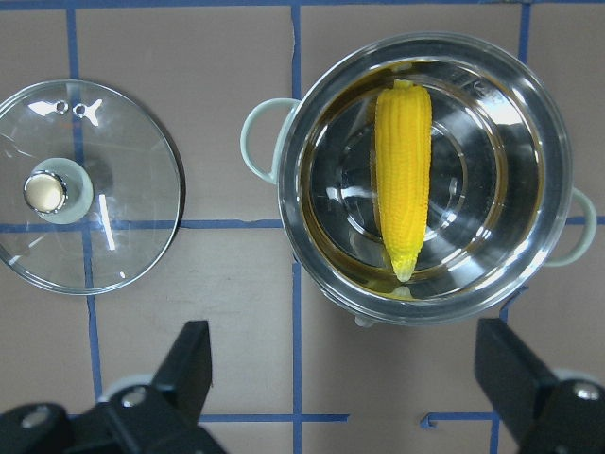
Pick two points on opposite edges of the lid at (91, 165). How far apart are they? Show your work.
Actual span ~ 23.8 cm
Endpoints: (91, 82), (91, 293)
Span in the image = 293 - 82 = 211 px
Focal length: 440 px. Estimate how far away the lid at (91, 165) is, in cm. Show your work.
Distance = focal length * actual span / span in the image = 440 * 23.8 / 211 = 49.6 cm
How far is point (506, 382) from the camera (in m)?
0.122
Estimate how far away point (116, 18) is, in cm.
47.1
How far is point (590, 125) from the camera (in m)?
0.485
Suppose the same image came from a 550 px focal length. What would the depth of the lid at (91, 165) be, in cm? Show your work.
Distance = focal length * actual span / span in the image = 550 * 23.8 / 211 = 62.0 cm
